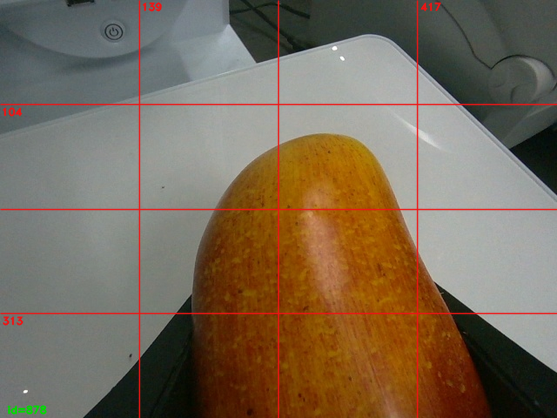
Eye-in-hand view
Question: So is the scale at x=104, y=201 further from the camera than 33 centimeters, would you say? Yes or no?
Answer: No

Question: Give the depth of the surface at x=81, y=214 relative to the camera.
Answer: The surface at x=81, y=214 sits about 15.5 centimeters away.

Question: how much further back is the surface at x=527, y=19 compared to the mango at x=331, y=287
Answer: My estimate is 13.2 centimeters.

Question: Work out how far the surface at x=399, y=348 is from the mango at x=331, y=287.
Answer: Estimated: 1.6 centimeters.

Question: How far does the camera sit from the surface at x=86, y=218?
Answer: Its depth is about 15.4 centimeters.

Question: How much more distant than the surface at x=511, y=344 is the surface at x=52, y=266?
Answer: 6.9 centimeters.

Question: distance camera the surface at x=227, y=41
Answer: About 25.3 centimeters from the camera.

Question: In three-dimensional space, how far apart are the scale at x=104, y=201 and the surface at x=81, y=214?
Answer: Just about 1.1 centimeters.

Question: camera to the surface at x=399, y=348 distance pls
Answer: The camera is 6.1 centimeters from the surface at x=399, y=348.

